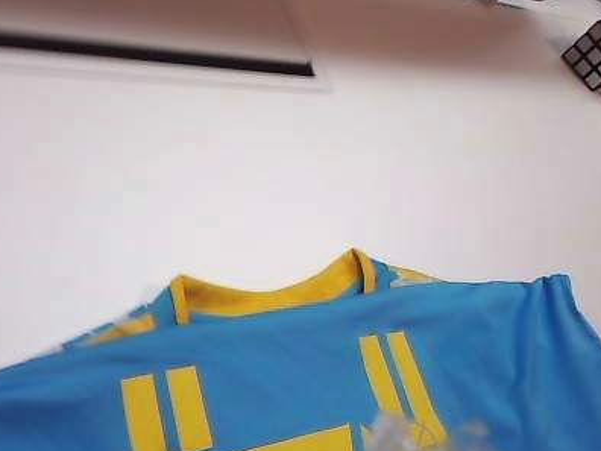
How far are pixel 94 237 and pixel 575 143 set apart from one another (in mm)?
528

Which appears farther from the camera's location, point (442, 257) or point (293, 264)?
point (442, 257)

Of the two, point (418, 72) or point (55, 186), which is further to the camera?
point (418, 72)

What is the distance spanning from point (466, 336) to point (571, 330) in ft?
0.287

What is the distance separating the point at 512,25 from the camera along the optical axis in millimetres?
789

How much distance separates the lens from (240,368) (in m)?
0.358

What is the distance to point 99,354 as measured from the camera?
322mm

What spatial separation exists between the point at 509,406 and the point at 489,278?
4.68 inches

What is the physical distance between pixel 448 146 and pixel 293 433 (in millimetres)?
318

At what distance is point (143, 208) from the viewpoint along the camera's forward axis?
393mm

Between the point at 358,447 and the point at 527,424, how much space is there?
4.61 inches

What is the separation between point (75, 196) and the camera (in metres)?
0.375

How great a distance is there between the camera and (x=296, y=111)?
507 millimetres

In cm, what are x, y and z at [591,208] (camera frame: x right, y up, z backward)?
(27.6, 1.6, -65.3)

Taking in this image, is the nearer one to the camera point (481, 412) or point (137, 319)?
point (137, 319)

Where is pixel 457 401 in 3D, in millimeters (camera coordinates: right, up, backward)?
(95, -107, -419)

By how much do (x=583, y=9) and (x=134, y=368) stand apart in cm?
84.0

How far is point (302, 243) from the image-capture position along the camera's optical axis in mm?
442

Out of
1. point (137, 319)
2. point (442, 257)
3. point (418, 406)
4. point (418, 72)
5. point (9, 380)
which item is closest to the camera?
point (9, 380)

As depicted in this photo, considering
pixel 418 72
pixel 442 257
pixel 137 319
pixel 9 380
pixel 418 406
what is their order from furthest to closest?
pixel 418 72 > pixel 442 257 > pixel 418 406 > pixel 137 319 > pixel 9 380

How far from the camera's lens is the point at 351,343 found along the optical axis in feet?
1.324

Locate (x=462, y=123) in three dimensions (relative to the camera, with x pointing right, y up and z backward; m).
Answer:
(0.145, 0.092, -0.618)

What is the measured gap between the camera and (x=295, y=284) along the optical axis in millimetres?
414
